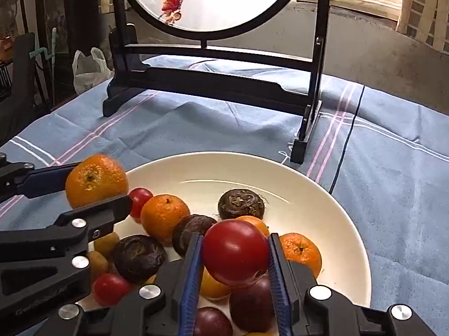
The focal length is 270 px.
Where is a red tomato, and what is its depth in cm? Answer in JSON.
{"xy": [235, 249], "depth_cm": 10.6}
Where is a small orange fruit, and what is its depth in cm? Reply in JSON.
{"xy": [164, 211], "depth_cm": 21.7}
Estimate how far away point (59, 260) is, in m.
0.091
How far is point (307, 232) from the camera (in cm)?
23.5
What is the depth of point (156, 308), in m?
0.073
